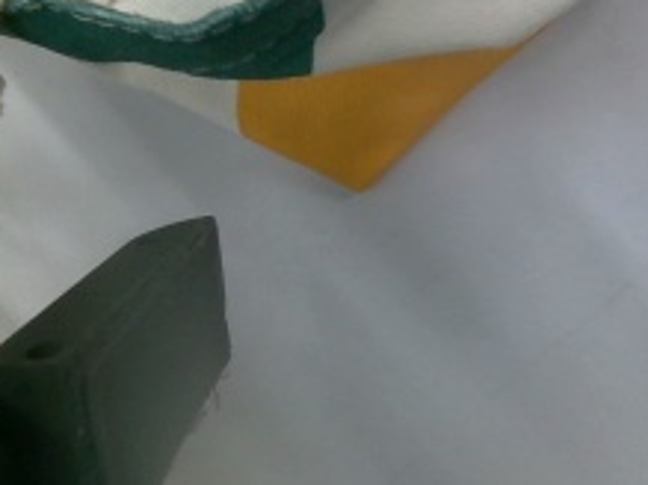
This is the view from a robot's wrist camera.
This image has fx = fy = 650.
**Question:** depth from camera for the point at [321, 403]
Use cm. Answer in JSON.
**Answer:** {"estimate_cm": 20.2}

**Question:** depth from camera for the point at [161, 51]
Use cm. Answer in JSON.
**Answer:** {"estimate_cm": 9.5}

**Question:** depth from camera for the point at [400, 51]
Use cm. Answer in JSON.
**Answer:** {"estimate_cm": 11.9}

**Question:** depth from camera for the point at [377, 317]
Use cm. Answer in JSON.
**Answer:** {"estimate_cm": 19.2}

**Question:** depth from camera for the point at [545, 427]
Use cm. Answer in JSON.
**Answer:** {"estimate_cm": 18.5}

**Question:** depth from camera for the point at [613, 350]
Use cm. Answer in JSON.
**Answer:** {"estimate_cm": 17.6}

